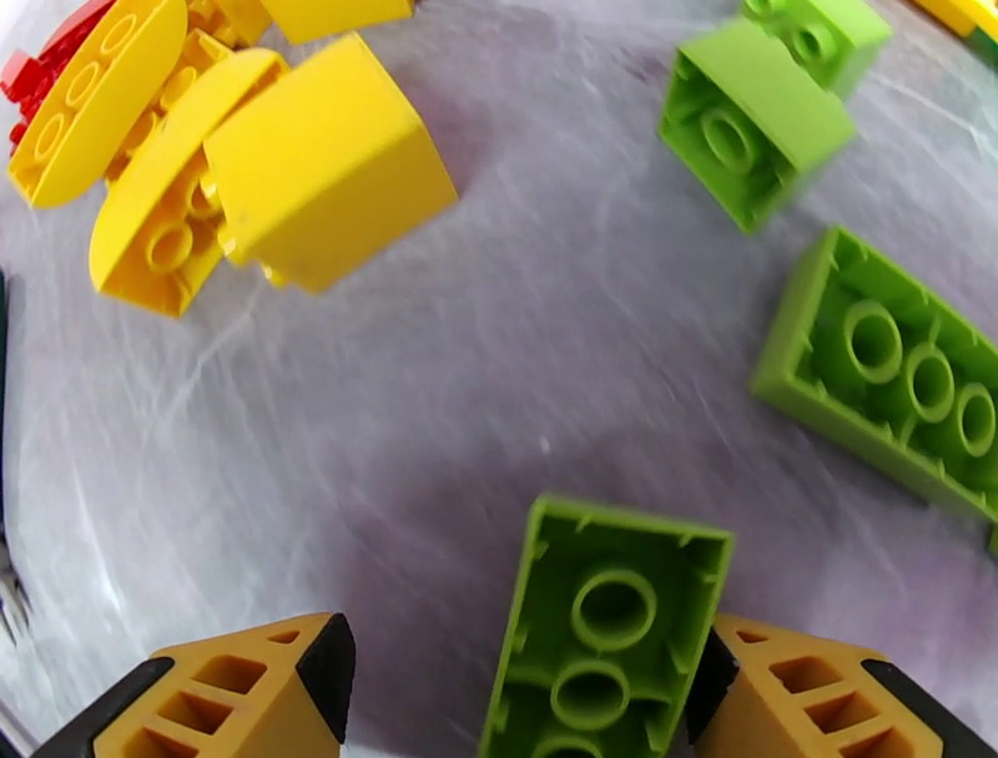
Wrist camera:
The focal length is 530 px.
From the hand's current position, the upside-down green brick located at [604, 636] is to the right.
